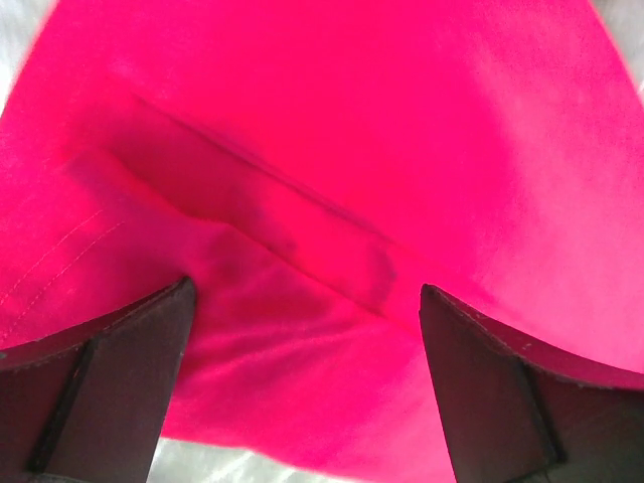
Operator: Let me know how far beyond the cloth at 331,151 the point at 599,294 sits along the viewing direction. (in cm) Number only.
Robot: 9.8
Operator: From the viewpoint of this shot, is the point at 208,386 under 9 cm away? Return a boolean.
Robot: false
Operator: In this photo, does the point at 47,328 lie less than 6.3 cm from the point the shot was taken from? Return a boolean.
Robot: false
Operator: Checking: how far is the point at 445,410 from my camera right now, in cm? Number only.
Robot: 11.7
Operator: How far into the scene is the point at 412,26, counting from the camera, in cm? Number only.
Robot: 13.9
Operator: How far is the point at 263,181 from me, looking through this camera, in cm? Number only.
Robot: 14.6
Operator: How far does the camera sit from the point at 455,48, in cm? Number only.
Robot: 14.7
